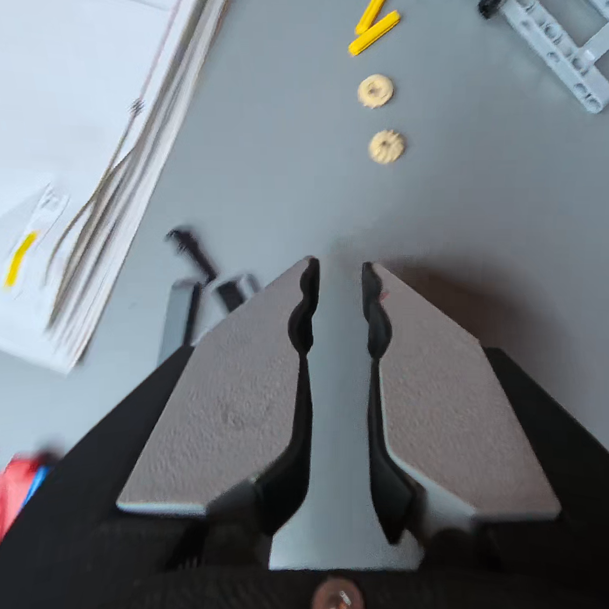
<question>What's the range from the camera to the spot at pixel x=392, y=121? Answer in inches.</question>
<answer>6.8 inches from the camera.</answer>
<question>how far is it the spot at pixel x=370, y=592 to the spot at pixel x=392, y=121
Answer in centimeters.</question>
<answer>roughly 16.6 centimeters</answer>
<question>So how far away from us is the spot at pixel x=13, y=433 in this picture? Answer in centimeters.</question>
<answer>About 17.5 centimeters.</answer>
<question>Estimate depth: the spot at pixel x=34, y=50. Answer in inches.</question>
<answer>It's roughly 7.4 inches from the lens.</answer>
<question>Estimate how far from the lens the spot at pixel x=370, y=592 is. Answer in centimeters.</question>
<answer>The depth is 5.1 centimeters.</answer>
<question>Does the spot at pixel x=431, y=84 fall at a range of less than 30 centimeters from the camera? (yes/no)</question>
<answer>yes</answer>
